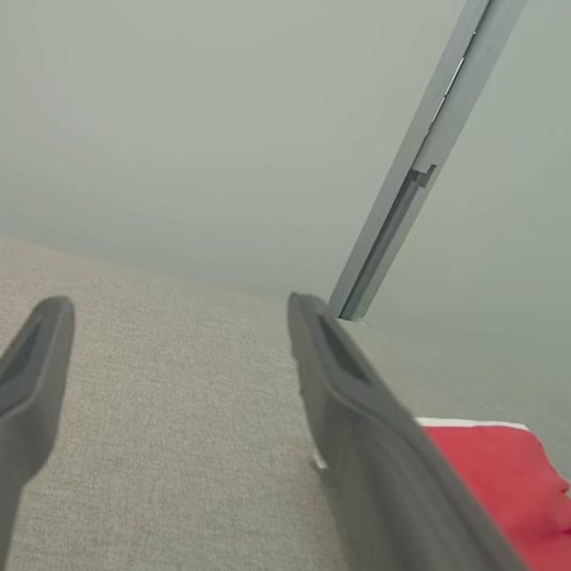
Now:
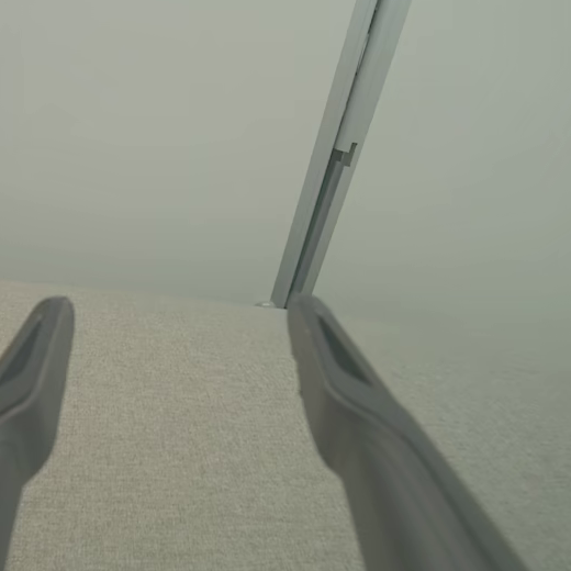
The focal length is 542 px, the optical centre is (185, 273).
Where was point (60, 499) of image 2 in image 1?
[138, 460]
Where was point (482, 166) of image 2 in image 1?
[561, 204]
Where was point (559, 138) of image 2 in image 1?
out of view
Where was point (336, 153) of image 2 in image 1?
[413, 173]
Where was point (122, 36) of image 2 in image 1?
[219, 32]
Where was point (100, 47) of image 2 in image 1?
[196, 40]
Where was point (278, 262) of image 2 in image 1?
[338, 274]
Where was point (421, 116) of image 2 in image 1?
[505, 146]
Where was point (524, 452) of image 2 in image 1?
out of view
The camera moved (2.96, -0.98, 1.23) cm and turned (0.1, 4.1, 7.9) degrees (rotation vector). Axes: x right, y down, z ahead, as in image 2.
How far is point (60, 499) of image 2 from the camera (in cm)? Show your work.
Same point in image 1: (138, 460)
Lens distortion: small
Without the rotation = (138, 460) rotated by (-0.1, -4.1, -7.9) degrees = (125, 470)
Disparity in x = 125 − 60 = 65 px
Pixels from centre = 125 − 185 = -60 px
Depth = (focal length × move right − pixels from centre × move ahead) / disparity = (542 × 2.96 − (-60) × 1.23) / 65 = (1604.32 − (-73.8)) / 65 = 1678.12 / 65 = 25.8 cm
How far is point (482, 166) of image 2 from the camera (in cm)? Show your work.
Same point in image 1: (561, 204)
Lens distortion: too large to triangulate
Depth ≈ 81.8 cm
